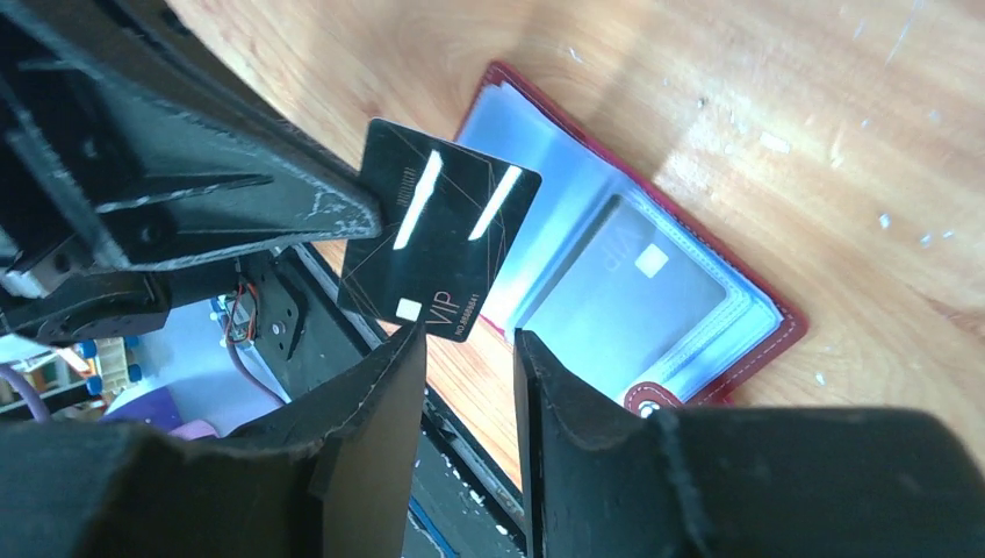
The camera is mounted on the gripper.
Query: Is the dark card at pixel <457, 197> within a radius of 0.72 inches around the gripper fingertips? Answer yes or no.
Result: No
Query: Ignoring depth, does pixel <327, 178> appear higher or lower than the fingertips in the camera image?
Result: Higher
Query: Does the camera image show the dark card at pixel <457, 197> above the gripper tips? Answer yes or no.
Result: Yes
